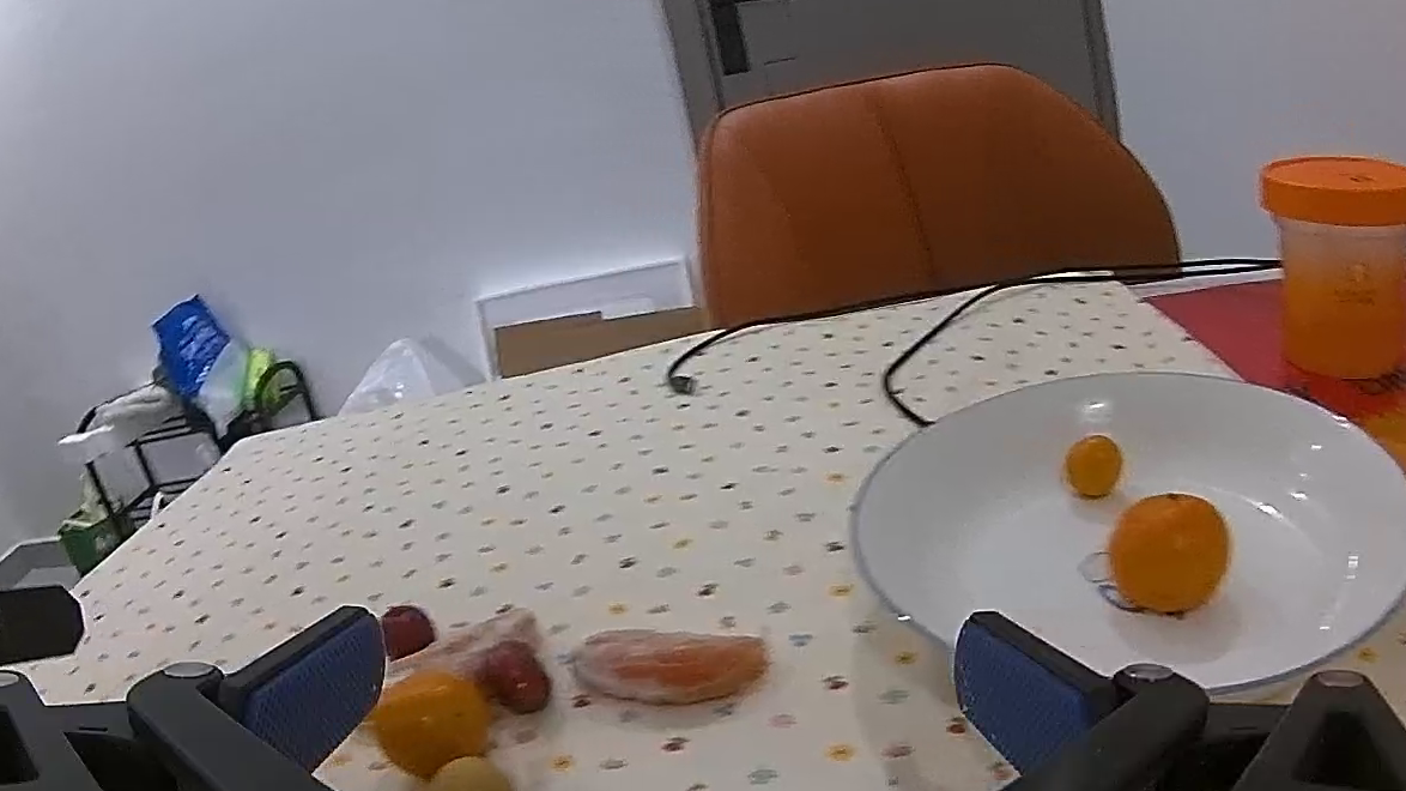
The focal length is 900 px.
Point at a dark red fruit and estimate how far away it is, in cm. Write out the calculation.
Pixel: (509, 678)
Opposite edges: (494, 647), (532, 712)
Size in pixels = √((532 − 494)² + (712 − 647)²) = 75 px
Physical size ≈ 2.6 cm
Depth = focal length × physical size / size in pixels = 900 × 2.6 / 75 = 31.2 cm
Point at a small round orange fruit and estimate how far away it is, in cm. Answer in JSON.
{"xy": [1168, 549], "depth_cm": 25.2}
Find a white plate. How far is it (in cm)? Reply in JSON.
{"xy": [969, 521], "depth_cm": 33.0}
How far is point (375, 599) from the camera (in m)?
0.398
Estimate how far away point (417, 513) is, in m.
0.479
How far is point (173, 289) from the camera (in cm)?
192.1
